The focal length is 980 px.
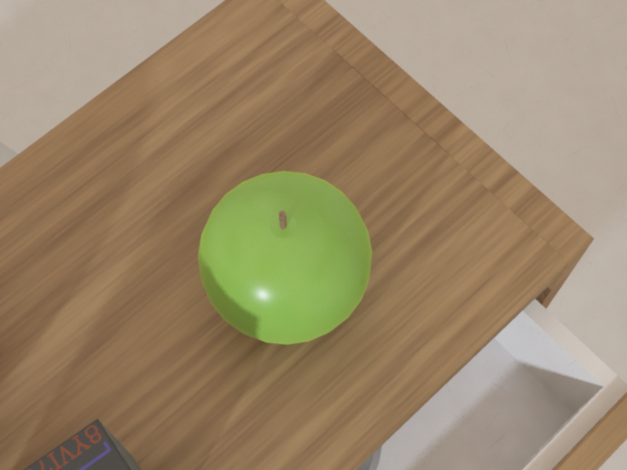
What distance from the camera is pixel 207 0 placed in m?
1.851

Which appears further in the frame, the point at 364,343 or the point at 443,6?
the point at 443,6

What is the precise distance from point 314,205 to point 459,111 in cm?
144.8

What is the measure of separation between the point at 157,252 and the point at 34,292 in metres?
0.052

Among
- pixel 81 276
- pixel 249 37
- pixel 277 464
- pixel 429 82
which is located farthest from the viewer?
pixel 429 82

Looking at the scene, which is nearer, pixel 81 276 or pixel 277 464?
pixel 277 464

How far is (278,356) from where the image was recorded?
387 millimetres

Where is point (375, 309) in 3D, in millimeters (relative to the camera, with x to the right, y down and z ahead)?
(25, 30, 394)

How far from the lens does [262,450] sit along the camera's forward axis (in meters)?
0.372

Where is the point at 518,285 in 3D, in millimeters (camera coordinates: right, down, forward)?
(83, 20, 398)

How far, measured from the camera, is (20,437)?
374 mm

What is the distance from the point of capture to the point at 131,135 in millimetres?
425

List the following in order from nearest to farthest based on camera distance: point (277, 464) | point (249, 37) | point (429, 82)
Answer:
point (277, 464)
point (249, 37)
point (429, 82)

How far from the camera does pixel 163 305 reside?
1.296 feet

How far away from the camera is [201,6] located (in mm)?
1845

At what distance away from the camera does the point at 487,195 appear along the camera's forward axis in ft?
1.359

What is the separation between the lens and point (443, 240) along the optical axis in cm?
40.6

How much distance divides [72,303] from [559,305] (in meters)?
1.322

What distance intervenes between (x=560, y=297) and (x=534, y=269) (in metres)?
1.263

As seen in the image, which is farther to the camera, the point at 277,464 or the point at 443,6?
the point at 443,6

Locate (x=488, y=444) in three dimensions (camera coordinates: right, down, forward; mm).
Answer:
(81, 97, 454)

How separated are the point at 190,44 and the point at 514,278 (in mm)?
177

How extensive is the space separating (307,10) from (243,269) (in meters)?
0.159
